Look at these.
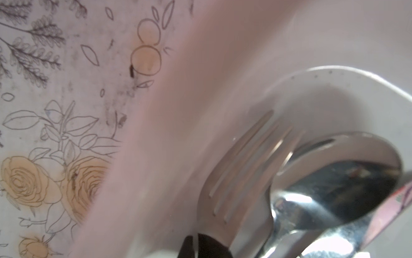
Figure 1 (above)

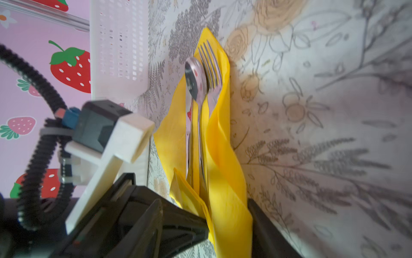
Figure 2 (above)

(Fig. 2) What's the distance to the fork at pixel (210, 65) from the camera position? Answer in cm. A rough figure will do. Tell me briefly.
Roughly 14 centimetres from the viewpoint.

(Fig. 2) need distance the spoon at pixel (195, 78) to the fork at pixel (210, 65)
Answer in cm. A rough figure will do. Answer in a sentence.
I get 2 centimetres.

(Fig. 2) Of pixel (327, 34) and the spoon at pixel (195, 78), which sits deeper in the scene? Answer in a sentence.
The spoon at pixel (195, 78) is the farther one.

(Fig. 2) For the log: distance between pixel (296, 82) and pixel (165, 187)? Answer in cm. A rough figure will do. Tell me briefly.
approx 25 centimetres

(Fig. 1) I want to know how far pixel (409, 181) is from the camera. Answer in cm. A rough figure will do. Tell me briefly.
8 centimetres.

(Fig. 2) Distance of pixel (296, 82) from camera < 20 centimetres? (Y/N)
Y

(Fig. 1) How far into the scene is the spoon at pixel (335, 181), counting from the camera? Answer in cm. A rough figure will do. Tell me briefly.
Looks like 8 centimetres.

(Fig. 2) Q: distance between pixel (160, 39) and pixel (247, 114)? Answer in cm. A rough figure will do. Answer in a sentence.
The distance is about 24 centimetres.

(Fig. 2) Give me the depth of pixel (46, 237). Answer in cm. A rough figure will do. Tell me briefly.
11 centimetres.

